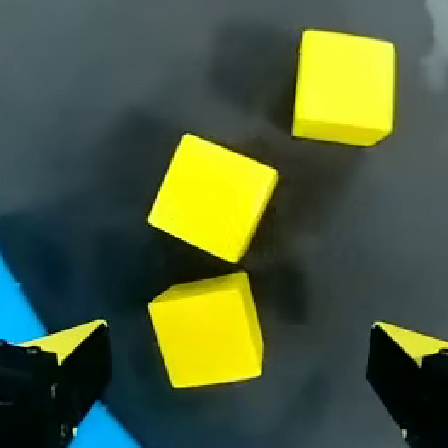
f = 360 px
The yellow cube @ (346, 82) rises 0.030 m from the table.
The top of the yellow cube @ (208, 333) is 0.029 m above the table.
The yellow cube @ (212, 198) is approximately 0.032 m in width.
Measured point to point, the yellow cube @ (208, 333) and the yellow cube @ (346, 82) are 0.088 m apart.
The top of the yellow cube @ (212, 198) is 0.030 m above the table.
